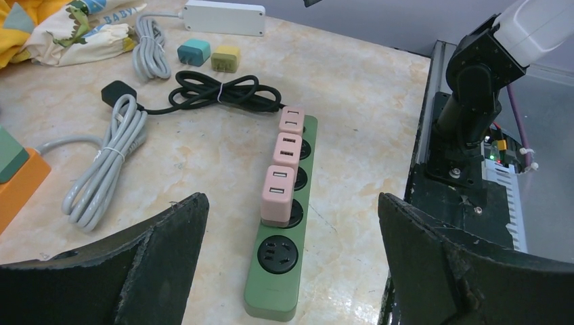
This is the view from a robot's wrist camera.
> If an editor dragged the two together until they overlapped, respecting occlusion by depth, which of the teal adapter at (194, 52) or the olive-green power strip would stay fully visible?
The olive-green power strip.
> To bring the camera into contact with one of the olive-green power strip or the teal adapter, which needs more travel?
The teal adapter.
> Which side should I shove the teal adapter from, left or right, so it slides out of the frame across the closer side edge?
Right.
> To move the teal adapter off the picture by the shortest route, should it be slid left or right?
Left.
